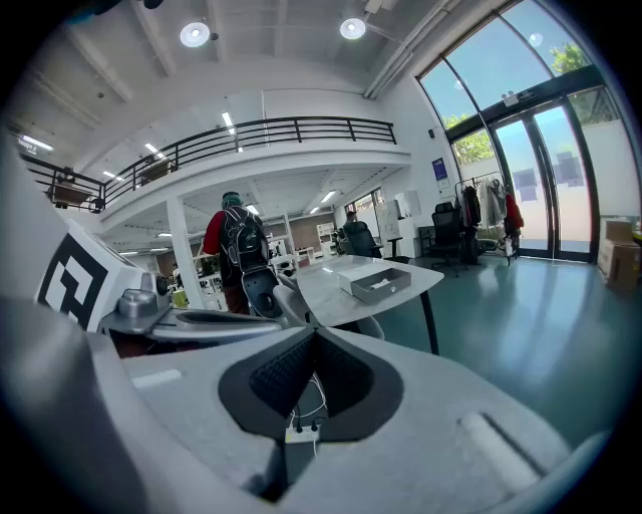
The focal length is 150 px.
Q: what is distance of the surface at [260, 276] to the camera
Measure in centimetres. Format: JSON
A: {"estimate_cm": 135.7}
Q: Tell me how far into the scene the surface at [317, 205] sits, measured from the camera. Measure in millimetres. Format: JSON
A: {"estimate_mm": 4878}
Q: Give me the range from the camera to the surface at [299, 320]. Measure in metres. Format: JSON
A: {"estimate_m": 0.676}
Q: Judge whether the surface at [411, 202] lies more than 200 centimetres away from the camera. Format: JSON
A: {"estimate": true}
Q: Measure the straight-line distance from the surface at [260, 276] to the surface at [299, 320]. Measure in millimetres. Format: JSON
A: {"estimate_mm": 830}
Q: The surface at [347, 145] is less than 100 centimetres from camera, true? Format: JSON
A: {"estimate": false}
